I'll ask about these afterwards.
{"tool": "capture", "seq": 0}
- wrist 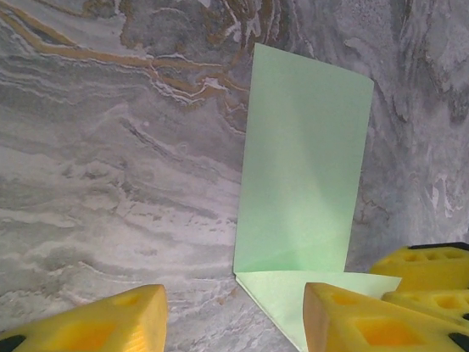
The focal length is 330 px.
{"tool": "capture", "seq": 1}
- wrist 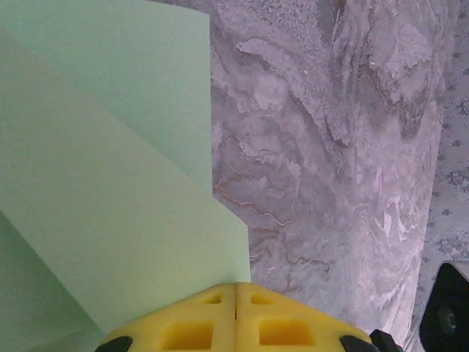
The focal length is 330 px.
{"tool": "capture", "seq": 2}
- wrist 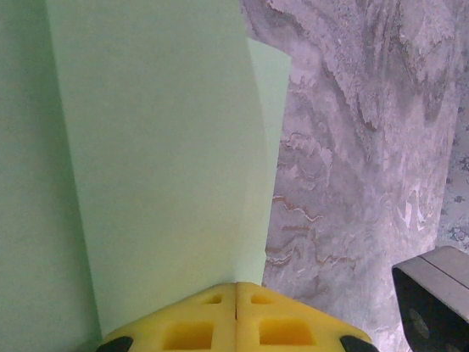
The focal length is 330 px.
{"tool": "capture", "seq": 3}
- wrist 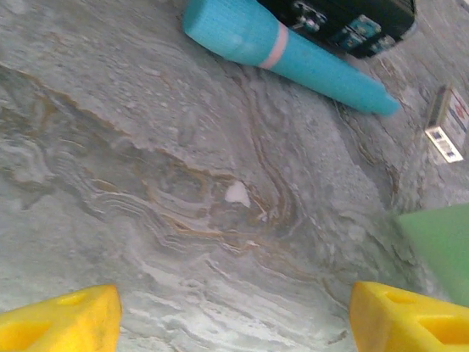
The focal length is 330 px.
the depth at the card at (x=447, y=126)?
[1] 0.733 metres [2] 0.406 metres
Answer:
[2]
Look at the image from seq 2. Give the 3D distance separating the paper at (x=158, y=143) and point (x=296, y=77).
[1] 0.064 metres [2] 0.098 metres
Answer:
[1]
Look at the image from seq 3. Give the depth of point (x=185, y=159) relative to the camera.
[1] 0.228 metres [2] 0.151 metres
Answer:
[1]
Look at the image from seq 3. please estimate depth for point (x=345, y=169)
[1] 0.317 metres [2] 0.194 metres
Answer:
[1]
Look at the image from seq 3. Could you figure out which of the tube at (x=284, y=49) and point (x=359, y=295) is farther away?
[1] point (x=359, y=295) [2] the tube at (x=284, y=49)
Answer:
[2]
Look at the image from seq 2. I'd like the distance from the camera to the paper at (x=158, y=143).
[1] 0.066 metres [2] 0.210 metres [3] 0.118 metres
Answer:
[1]
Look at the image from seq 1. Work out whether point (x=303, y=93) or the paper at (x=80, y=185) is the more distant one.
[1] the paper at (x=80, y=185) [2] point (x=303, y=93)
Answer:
[2]
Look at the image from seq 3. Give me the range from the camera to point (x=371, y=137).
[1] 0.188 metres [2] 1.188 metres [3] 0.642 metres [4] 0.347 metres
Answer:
[4]
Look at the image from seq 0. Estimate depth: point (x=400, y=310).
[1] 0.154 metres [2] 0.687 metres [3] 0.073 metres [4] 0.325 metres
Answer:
[3]
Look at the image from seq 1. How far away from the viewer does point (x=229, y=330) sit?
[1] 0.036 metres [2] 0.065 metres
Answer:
[2]
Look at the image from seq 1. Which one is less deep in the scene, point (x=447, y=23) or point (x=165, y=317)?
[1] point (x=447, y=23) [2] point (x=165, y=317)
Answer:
[2]
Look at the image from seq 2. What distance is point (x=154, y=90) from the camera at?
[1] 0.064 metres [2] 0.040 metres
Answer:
[1]
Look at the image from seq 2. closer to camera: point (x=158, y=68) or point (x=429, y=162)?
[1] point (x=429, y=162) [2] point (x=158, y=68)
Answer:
[2]
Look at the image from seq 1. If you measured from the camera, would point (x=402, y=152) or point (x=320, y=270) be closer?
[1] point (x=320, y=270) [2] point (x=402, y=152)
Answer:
[1]
